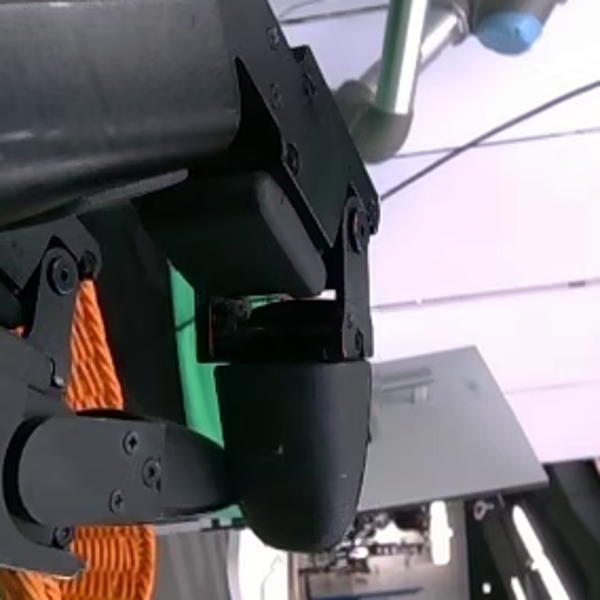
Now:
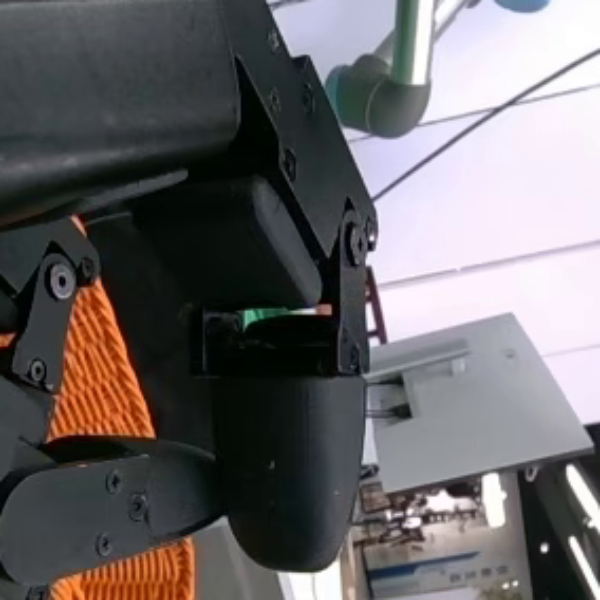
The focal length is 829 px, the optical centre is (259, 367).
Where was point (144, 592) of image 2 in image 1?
[103, 580]
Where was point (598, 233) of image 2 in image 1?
[562, 276]
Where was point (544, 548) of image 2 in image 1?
[486, 588]
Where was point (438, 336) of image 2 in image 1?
[402, 364]
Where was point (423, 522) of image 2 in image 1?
[370, 554]
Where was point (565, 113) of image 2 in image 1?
[538, 156]
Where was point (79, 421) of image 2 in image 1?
hidden
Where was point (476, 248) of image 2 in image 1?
[443, 281]
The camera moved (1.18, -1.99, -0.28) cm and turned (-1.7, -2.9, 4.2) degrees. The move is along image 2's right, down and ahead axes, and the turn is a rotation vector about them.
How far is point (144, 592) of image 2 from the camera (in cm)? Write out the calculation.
In image 1: (103, 580)
Lens distortion: small
Without the rotation = (103, 580) rotated by (1.7, 2.9, -4.2) degrees = (162, 562)
Parallax in y = 562 - 592 = -30 px
Pixels from centre = 562 - 367 = 195 px
Depth = (focal length * move down - pixels from centre * move ahead) / parallax = (829 * (-1.99) - 195 * (-0.28)) / (-30) = (-1649.71 - (-54.6)) / (-30) = -1595.11 / (-30) = 53.2 cm
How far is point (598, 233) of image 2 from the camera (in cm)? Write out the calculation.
In image 1: (562, 276)
Lens distortion: small
Without the rotation = (562, 276) rotated by (1.7, 2.9, -4.2) degrees = (603, 225)
Parallax in y = 225 - 233 = -8 px, too small to triangulate
Depth ~ 204.4 cm
